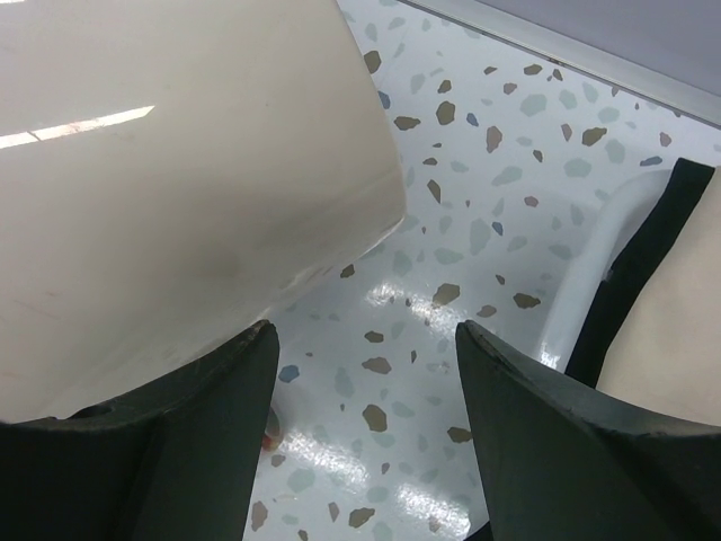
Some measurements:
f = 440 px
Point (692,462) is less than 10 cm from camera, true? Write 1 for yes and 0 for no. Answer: 1
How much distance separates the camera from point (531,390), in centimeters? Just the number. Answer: 8.6
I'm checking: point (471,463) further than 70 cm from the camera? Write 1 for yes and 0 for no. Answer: 0
